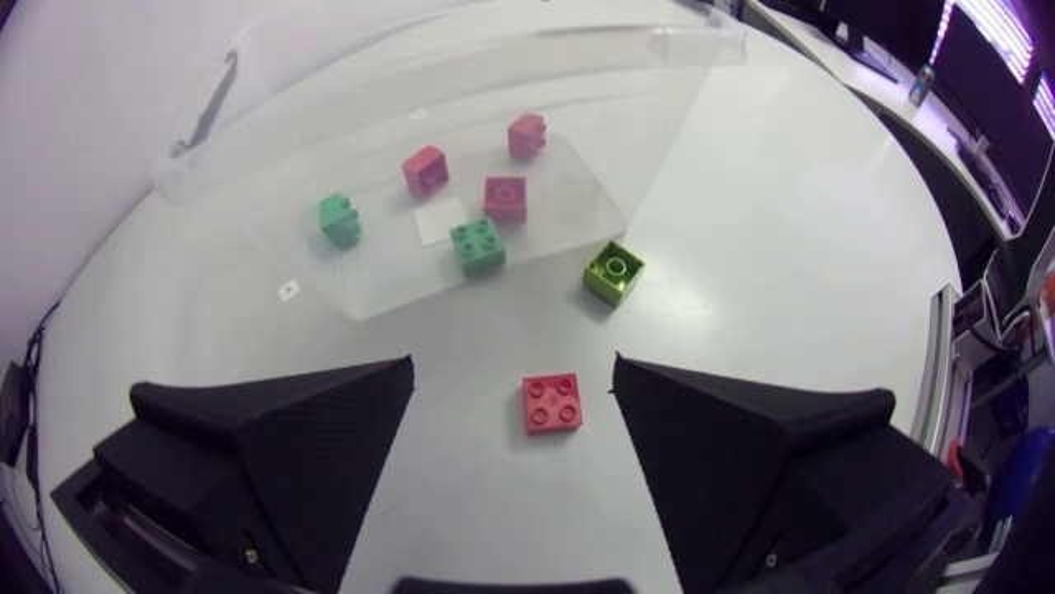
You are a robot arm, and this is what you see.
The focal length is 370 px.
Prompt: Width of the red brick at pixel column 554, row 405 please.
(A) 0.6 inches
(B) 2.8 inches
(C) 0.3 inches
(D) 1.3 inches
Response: D

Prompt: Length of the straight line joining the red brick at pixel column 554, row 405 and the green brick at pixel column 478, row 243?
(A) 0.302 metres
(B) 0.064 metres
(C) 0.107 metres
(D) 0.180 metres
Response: C

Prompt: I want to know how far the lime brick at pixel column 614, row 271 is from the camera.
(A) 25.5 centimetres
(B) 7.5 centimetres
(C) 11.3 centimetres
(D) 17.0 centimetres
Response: A

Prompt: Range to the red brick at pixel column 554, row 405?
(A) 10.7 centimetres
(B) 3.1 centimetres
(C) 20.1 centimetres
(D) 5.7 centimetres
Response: C

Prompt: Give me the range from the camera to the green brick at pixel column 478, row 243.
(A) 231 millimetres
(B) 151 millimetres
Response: A

